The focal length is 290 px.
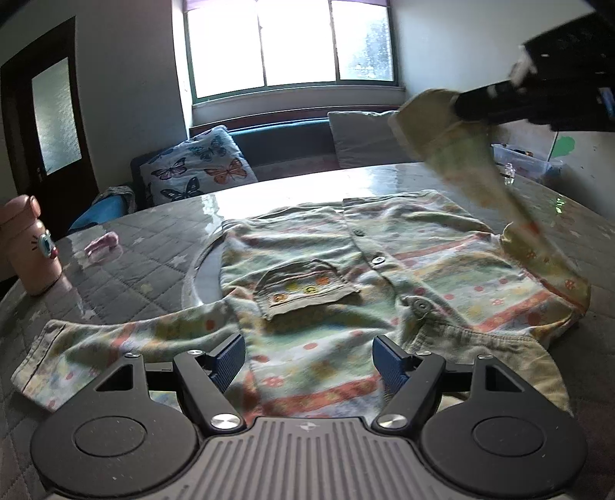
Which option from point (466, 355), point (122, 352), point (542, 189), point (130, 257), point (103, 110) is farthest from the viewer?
point (103, 110)

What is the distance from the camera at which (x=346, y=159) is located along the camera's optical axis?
184.3cm

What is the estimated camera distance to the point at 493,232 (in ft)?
0.999

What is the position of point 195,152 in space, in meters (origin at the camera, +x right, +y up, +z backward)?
(-0.686, 0.719, -1.525)

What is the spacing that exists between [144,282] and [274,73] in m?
2.730

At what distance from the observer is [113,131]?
1.509m

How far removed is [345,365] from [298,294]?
0.098 m

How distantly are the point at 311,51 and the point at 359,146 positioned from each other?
139.4 cm

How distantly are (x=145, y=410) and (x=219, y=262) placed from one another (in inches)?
11.41

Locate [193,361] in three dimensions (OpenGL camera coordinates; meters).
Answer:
(-0.043, -0.034, -0.097)

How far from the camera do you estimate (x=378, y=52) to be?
2317 millimetres

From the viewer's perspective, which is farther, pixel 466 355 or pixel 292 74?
pixel 292 74

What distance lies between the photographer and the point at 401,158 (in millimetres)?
1847

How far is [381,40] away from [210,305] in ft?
10.885

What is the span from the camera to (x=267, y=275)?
282 millimetres

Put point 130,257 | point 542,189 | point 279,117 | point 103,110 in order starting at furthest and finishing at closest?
1. point 279,117
2. point 103,110
3. point 542,189
4. point 130,257

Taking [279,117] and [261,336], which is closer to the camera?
[261,336]

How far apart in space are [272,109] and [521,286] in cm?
261.4

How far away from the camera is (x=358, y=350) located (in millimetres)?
187

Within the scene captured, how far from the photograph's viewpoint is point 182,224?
0.447 meters

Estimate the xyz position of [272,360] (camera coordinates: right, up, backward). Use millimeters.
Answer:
(-25, -60, -187)

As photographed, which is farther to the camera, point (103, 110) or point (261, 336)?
point (103, 110)

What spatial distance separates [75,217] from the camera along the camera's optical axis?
5.814 ft
